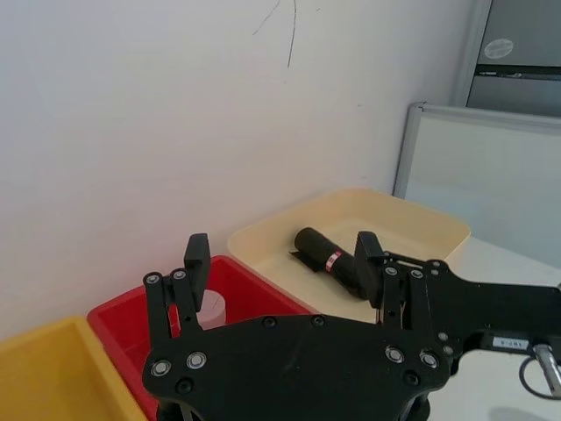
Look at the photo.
please estimate depth for the garbage bag located at (328, 256)
[centimetres]
Answer: 58.4 cm
How much distance separates the camera from the shallow cream tray located at (263, 242), in centimetres?
Answer: 60.0 cm
So how far away from us is the spot at (21, 39) in this picture, in centimetres?
Answer: 30.6 cm
Between the spot at (205, 386) and the spot at (122, 338), which is at greater depth?
Answer: the spot at (122, 338)
